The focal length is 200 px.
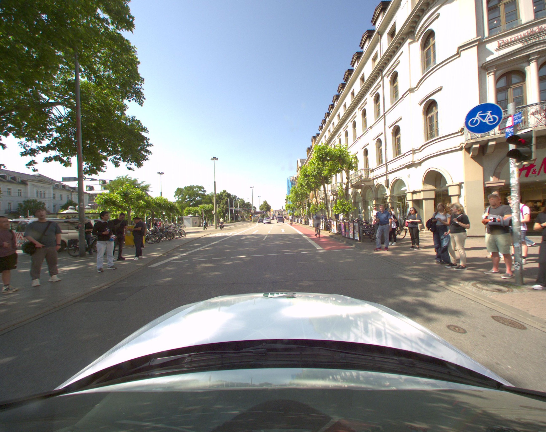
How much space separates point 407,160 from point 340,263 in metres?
11.1

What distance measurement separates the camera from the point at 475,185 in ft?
31.8

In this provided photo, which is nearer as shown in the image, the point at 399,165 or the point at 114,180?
the point at 399,165

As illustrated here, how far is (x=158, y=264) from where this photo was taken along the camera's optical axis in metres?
6.84

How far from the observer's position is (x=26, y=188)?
192 feet

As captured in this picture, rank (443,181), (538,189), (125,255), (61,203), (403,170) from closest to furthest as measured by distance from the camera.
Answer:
(125,255)
(443,181)
(403,170)
(538,189)
(61,203)

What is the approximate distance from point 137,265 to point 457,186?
1466 centimetres

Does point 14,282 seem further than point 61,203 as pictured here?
No

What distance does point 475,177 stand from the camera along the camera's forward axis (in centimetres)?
967

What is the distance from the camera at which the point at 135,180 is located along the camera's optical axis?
190 feet

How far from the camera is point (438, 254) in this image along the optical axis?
19.6 feet

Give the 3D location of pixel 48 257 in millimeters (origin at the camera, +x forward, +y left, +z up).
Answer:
(5286, 5906, -1078)

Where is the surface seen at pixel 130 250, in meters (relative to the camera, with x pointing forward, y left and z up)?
(10.64, 7.60, -1.85)

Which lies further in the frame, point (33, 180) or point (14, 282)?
point (33, 180)

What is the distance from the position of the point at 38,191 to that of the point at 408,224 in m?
93.6

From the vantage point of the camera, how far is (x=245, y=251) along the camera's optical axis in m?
8.89

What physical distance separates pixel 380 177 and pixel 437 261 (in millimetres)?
12950

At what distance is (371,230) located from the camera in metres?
10.6

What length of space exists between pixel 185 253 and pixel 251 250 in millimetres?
2916

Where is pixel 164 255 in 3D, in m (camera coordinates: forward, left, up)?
(8.93, 4.90, -1.75)

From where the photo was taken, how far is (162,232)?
1559cm

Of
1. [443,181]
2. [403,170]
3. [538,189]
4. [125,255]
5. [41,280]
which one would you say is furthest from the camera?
[538,189]

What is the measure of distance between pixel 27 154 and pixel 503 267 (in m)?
20.1
